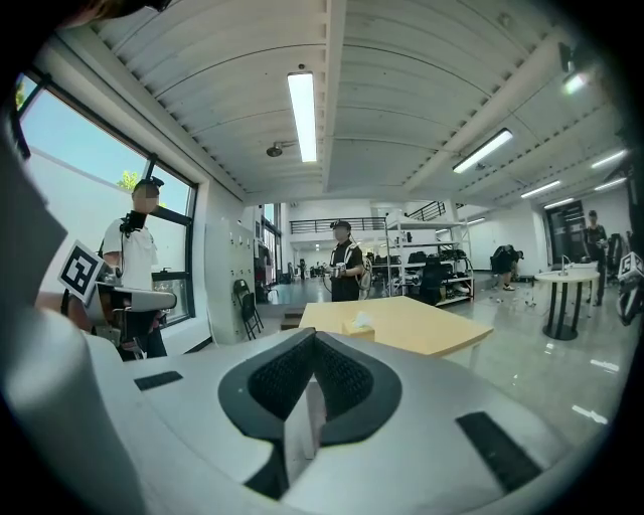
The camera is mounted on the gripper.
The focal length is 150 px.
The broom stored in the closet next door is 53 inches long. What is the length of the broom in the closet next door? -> 53 inches
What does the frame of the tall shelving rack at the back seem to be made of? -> It seems to be made of white-painted metal.
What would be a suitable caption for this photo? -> A gripper's fisheye view of a bright workshop with people standing around.
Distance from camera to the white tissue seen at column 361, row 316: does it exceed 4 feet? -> no
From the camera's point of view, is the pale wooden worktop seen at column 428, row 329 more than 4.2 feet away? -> no
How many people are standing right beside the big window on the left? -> One person
